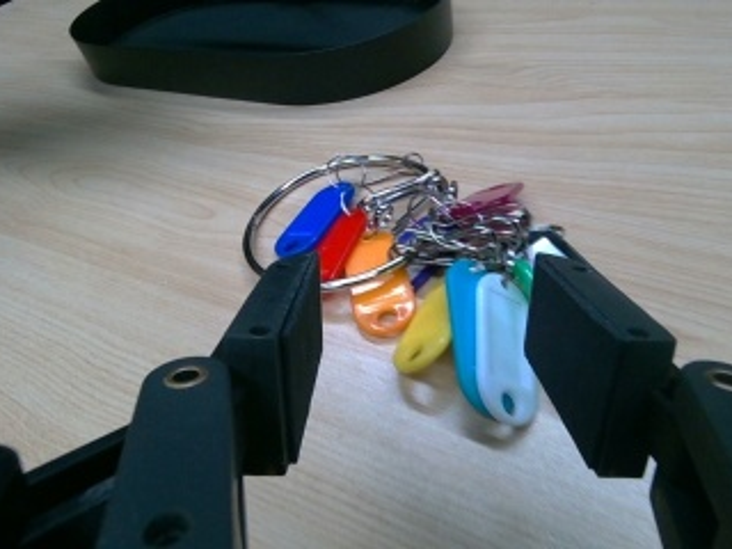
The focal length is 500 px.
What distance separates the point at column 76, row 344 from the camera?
about 19.1 cm
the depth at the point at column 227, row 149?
about 26.9 cm
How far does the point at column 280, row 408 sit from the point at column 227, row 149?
about 22.2 cm
